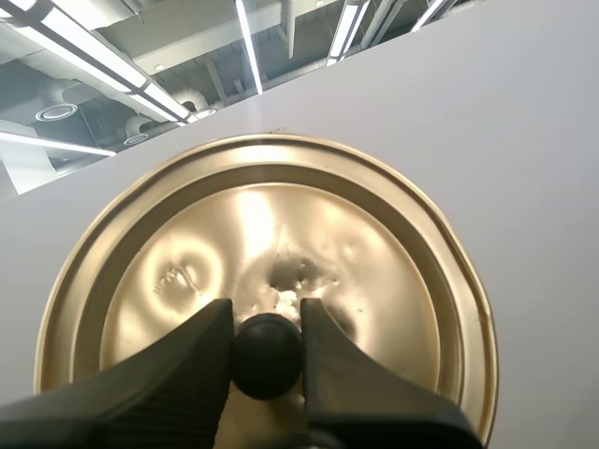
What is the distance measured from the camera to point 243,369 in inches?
4.56

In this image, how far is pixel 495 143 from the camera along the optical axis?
0.962 feet

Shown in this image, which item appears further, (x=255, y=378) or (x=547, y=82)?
(x=547, y=82)

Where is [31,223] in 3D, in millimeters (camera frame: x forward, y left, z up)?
(274, 207, -3)

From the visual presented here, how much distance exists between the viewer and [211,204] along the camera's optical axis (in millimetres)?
150

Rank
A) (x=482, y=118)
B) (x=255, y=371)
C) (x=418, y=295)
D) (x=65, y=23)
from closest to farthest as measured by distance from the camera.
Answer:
(x=255, y=371), (x=418, y=295), (x=482, y=118), (x=65, y=23)

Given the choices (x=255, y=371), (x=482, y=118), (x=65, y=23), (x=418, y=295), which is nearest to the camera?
(x=255, y=371)

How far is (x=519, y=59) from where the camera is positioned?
1.037 feet

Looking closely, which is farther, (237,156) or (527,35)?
(527,35)

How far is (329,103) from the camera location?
0.304 metres

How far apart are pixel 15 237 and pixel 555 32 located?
1.575 ft

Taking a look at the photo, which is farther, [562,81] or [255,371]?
[562,81]

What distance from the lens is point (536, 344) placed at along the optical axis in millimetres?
245

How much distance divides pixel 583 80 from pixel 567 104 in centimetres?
2.9

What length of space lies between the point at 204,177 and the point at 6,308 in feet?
0.722

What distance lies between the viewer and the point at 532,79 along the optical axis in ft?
1.018

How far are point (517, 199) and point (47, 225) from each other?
1.175ft

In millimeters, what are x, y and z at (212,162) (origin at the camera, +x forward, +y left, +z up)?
(146, 37, 23)

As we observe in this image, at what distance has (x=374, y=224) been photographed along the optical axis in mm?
149

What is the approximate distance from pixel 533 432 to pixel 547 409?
0.058 feet

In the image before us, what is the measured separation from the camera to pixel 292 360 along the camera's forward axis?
0.116m

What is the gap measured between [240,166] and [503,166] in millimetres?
232

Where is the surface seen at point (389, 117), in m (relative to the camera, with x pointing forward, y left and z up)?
(0.301, -0.070, 0.085)
